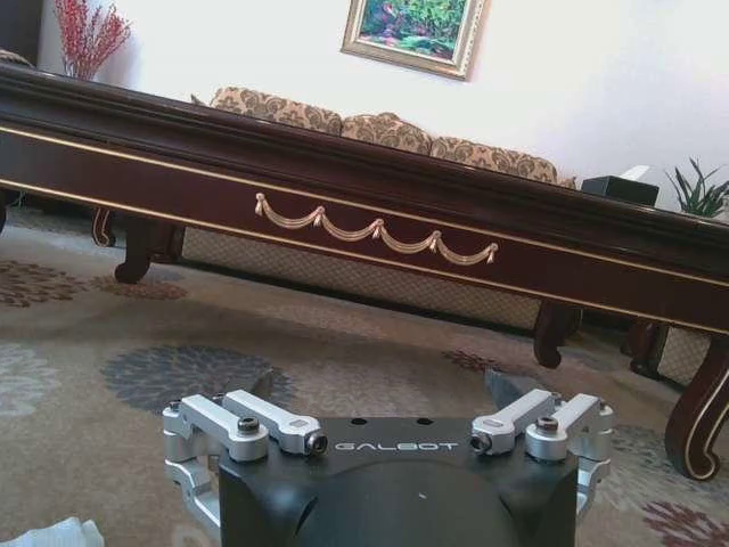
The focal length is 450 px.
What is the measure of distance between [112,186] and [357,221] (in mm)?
445

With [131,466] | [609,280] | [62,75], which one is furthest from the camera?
[609,280]

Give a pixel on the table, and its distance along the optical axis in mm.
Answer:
(375, 201), 811 mm

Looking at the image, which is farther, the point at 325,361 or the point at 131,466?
the point at 325,361

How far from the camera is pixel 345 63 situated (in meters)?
2.750

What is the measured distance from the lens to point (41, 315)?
3.436 feet

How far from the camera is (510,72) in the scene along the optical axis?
2.771m

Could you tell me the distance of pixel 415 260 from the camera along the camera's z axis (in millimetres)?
833

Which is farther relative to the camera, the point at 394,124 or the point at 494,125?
the point at 494,125

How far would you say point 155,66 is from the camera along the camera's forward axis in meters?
2.726

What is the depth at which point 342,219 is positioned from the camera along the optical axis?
32.10 inches

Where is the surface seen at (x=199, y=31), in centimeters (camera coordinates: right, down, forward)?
(-97.0, -149.7, 270.2)

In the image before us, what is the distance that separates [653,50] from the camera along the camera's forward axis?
2770 mm

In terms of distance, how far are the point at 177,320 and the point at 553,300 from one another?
0.951 m

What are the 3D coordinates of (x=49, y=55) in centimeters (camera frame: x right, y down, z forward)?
(-188.1, -134.6, 269.3)

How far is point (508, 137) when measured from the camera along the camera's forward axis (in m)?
2.826

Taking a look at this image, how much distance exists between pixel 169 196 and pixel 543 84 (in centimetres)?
270.5

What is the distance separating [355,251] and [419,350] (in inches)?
28.23
